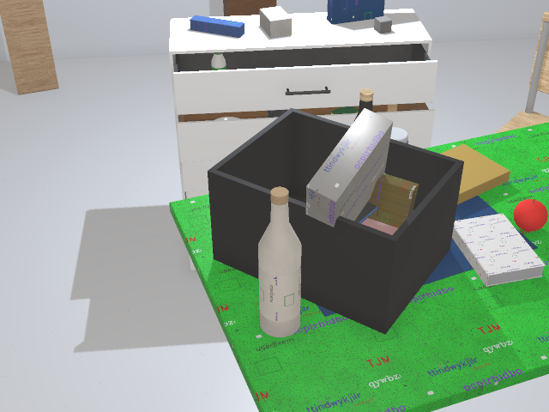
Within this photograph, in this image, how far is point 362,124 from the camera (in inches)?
54.47

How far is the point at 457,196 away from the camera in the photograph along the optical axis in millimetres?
1550

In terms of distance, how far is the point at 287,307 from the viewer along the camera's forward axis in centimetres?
139.1

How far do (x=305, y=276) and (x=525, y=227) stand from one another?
520 millimetres

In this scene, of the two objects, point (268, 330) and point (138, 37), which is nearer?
point (268, 330)

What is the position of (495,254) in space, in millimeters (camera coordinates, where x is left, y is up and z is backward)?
(-450, -99, -1575)

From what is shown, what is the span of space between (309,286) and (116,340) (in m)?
1.311

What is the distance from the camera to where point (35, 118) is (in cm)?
386.1

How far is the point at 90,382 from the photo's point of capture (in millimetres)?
2463

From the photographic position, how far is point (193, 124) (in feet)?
8.245

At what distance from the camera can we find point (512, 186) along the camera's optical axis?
1827 mm

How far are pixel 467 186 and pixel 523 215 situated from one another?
165mm

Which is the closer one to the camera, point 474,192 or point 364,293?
point 364,293

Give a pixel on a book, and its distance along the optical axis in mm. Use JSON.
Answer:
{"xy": [496, 250], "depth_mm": 1586}

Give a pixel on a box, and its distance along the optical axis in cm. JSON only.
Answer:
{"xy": [350, 170], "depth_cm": 133.2}

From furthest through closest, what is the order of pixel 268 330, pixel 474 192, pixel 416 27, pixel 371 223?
1. pixel 416 27
2. pixel 474 192
3. pixel 371 223
4. pixel 268 330

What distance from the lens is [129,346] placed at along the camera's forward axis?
258.9cm

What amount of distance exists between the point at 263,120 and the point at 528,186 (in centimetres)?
97.6

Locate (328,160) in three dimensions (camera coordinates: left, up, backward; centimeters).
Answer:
(-9.5, 7.8, -134.3)
